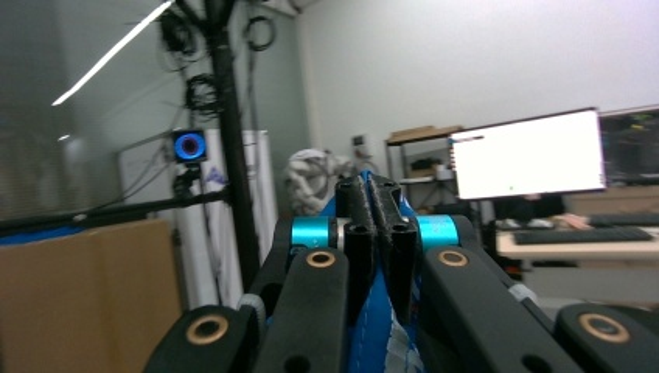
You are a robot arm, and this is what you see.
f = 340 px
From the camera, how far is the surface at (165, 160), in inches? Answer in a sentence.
In camera coordinates, the surface at (165, 160) has a depth of 77.7 in.
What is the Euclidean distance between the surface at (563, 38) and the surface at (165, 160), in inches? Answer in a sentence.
Measured point to point, the surface at (563, 38) and the surface at (165, 160) are 111.4 in apart.
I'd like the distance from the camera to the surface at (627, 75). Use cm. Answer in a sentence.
Seen from the camera, the surface at (627, 75) lies at a depth of 221.6 cm.
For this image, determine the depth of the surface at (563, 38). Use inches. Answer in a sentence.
The camera is separated from the surface at (563, 38) by 94.6 in.
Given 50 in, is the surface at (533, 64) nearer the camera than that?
no
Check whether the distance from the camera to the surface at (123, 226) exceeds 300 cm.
no
